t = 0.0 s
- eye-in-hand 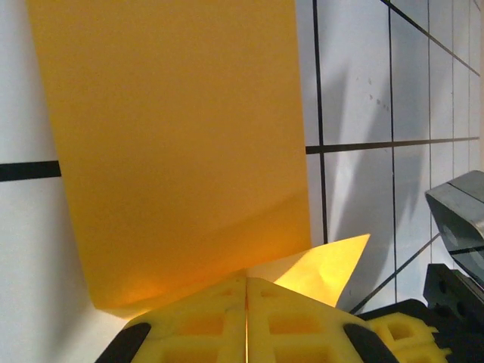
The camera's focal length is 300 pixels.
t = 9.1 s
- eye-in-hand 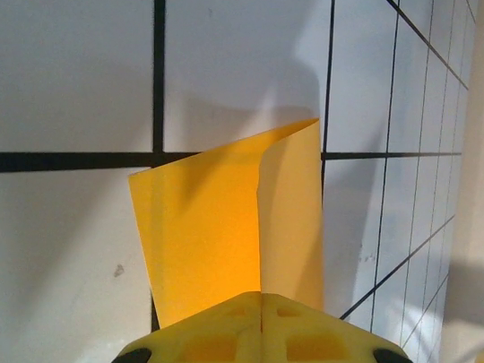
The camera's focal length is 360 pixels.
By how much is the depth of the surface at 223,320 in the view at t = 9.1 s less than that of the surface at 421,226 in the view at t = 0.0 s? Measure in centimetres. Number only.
20.2
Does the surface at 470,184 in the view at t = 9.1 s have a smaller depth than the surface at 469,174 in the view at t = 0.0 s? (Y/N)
N.
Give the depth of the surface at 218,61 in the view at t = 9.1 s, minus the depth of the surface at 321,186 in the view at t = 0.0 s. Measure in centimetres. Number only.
-4.3
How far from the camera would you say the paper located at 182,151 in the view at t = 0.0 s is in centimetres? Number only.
9.5
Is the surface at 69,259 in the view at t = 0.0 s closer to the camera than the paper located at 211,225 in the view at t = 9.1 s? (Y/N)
Y.
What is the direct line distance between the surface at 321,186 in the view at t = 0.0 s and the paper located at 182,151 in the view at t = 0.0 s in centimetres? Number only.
8.5
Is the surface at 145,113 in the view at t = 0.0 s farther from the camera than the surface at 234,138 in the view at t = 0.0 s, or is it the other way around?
surface at 234,138 in the view at t = 0.0 s
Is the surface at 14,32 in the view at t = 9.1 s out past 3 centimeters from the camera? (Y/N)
Y.
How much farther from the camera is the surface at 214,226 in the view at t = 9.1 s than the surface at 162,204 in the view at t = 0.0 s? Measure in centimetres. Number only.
2.5
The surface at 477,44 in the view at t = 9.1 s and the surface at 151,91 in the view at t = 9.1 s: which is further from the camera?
surface at 477,44 in the view at t = 9.1 s
